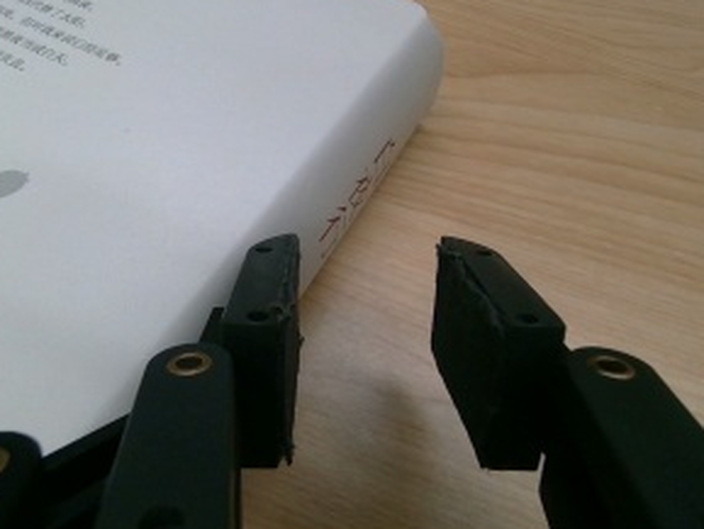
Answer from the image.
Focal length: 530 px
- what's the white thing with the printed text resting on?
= a light wood surface
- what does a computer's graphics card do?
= it handles the calculations needed to draw images and video on the screen.
- The book at (52, 154) — depth? Measure in centimetres. No need to be exact. Leave out the unit.
= 10
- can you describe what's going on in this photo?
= a black two-fingered gripper is held open over a light wood surface. to the left there's a thick white book or box with small grey text on top and red writing along its edge. nothing is being held between the fingers.
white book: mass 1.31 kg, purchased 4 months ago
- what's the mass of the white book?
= 1.31 kg
- Estimate how far from the lens the point at (481, 305) is. Measure in centimetres. No need to be exact. Leave out the unit.
= 8
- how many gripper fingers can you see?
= two
